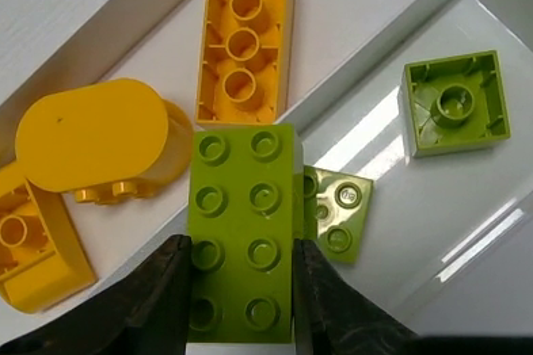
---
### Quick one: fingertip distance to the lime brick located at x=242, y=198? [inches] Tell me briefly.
0.6in in a straight line.

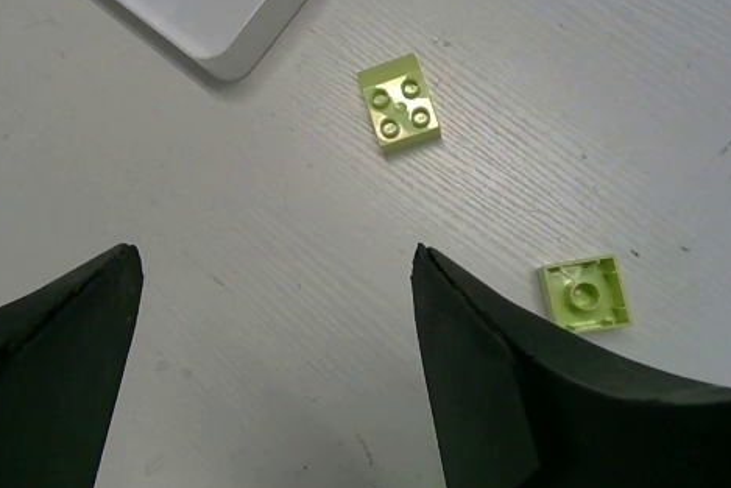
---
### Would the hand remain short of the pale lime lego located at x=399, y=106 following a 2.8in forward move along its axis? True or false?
True.

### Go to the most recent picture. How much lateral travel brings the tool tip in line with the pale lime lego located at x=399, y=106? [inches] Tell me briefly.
Something like 2.1in to the right.

